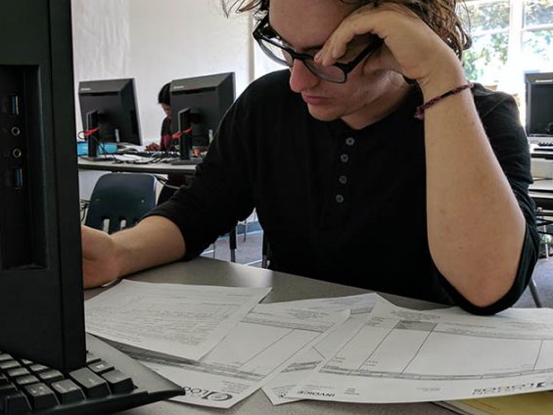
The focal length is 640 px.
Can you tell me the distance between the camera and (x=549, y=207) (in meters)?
1.86

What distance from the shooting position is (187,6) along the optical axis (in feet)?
15.8

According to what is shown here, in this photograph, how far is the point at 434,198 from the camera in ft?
2.69

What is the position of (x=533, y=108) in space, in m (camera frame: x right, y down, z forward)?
(1.48, -0.57, 3.79)

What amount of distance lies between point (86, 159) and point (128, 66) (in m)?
1.21

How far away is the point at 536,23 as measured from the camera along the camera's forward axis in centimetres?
522

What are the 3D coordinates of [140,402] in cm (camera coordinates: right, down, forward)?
(-10, 15, 48)

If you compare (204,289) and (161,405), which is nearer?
(161,405)

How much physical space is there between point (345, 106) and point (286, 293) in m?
0.34

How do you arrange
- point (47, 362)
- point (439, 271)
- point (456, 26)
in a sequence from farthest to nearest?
1. point (456, 26)
2. point (439, 271)
3. point (47, 362)

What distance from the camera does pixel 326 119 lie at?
1076 mm

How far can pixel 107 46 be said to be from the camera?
4357 millimetres

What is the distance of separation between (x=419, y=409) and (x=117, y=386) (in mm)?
238

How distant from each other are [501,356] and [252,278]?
0.42m

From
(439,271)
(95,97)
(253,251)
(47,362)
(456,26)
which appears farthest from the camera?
(253,251)

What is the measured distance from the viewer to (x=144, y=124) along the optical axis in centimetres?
468

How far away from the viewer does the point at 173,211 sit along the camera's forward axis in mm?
1091

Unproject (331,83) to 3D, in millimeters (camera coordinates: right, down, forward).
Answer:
(83, -190, 988)

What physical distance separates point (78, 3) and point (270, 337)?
3.98 m

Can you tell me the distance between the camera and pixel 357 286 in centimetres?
108

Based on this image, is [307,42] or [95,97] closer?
[307,42]

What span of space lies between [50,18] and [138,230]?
61cm

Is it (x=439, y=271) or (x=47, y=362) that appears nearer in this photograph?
(x=47, y=362)
